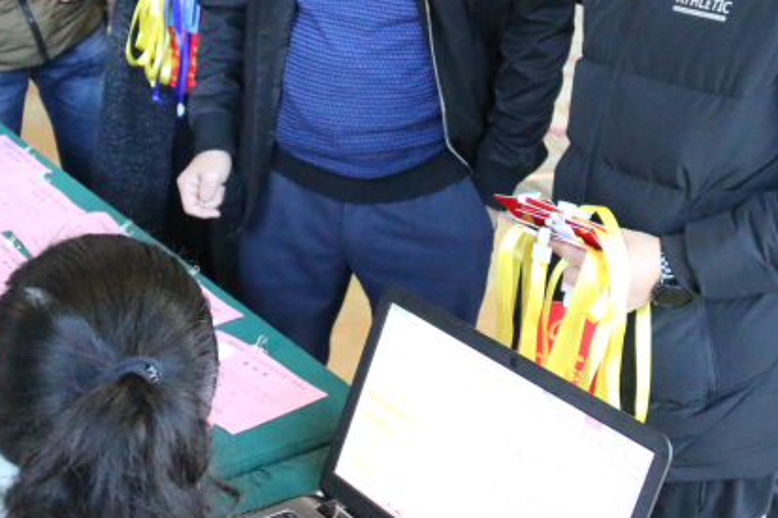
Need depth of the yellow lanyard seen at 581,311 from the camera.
7.1 ft.
